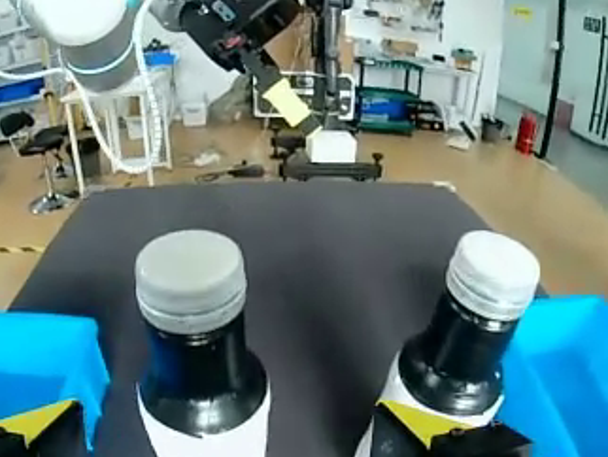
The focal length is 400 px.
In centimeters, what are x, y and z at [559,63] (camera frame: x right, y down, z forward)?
(272.7, -177.1, 330.0)

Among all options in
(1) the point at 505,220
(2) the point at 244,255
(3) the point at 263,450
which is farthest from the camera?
(1) the point at 505,220

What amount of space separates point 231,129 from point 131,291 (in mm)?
3440

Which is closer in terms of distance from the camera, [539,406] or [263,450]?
[263,450]

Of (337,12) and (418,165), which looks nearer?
(337,12)

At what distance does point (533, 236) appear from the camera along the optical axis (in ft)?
7.395

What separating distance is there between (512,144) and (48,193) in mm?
4491

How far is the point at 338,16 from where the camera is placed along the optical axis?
2.192 metres

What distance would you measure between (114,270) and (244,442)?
34.7cm

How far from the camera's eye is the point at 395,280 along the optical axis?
47.1cm

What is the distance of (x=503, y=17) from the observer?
13.064 feet

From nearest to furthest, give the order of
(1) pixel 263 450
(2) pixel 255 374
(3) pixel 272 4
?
(2) pixel 255 374 → (1) pixel 263 450 → (3) pixel 272 4

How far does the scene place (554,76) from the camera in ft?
11.165

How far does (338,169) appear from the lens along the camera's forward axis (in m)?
2.557

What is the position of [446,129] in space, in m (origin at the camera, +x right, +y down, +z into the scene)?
(1.620, -1.129, 4.222)

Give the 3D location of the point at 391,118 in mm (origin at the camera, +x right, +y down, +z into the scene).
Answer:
(932, -1155, 4009)

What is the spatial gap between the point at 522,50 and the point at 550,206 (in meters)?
2.334

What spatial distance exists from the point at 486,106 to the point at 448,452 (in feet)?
17.268

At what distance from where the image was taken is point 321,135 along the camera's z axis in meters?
2.522

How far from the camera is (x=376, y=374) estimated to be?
1.121ft

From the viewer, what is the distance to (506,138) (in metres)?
4.226

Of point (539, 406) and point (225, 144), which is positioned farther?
point (225, 144)

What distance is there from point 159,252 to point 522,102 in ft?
16.249
